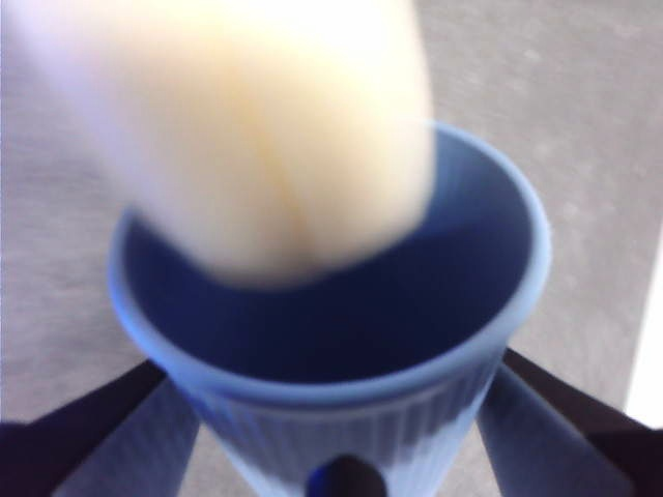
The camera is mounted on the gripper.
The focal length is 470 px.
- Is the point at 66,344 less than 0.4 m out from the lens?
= Yes
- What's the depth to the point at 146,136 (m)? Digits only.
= 0.132
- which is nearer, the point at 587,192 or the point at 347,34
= point at 347,34
